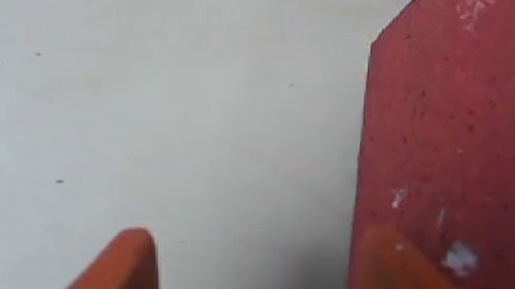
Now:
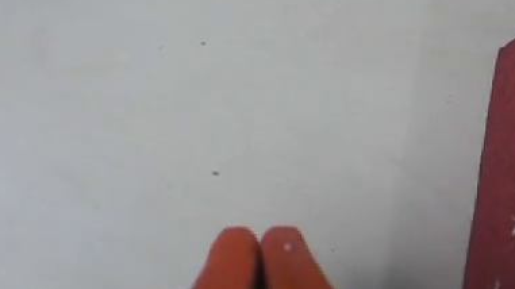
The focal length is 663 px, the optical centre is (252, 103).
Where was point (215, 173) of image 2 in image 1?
[59, 182]
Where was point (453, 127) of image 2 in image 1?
[298, 113]
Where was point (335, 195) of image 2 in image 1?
[184, 192]
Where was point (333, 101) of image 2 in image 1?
[177, 101]
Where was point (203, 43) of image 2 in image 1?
[40, 57]
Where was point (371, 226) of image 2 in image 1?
[221, 218]
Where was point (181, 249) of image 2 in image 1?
[31, 262]
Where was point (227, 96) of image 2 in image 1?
[69, 107]
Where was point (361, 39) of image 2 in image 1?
[202, 36]
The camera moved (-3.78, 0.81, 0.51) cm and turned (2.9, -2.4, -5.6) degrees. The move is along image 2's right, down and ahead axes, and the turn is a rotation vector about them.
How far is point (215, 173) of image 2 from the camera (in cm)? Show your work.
Same point in image 1: (59, 182)
Lens distortion: small
With the camera's turn undone = (59, 182) rotated by (-2.9, 2.4, 5.6) degrees = (79, 197)
Parallax in x = 79 - 215 = -136 px
Pixels from centre = 79 - 252 = -173 px
Depth = (focal length * move right - pixels from centre * move ahead) / parallax = (663 * (-3.78) - (-173) * 0.51) / (-136) = (-2506.14 - (-88.23)) / (-136) = -2417.91 / (-136) = 17.8 cm
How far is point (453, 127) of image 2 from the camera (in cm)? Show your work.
Same point in image 1: (298, 113)
Lens distortion: small
With the camera's turn undone = (298, 113) rotated by (-2.9, 2.4, 5.6) degrees = (323, 153)
Parallax in x = 323 - 453 = -130 px
Pixels from centre = 323 - 252 = 71 px
Depth = (focal length * move right - pixels from centre * move ahead) / parallax = (663 * (-3.78) - 71 * 0.51) / (-130) = (-2506.14 - 36.21) / (-130) = -2542.35 / (-130) = 19.6 cm
